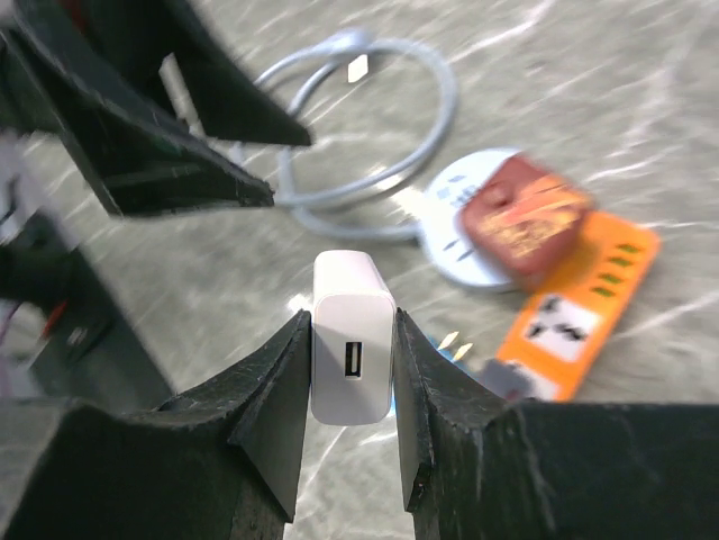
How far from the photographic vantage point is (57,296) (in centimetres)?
46.6

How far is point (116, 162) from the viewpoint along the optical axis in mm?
214

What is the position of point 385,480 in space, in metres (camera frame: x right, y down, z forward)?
(0.013, 0.156, 0.322)

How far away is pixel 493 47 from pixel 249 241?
0.895ft

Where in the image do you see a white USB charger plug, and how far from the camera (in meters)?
[351,339], 0.137 meters

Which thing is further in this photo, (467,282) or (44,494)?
(467,282)

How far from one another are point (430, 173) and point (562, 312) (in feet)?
0.50

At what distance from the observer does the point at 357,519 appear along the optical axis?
0.32 metres

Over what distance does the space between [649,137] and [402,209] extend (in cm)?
18.5

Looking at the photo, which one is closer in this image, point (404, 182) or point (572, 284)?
point (572, 284)

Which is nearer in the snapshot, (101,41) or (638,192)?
(101,41)

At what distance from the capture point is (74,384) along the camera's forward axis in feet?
1.46

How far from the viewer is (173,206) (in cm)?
23.0

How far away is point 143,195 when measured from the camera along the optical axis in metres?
0.23

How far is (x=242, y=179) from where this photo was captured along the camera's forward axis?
21.2cm

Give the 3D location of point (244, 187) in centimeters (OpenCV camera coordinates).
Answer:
(-6.0, -3.9, 21.4)

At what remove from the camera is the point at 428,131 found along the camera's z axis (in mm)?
374

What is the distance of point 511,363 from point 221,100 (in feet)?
0.78
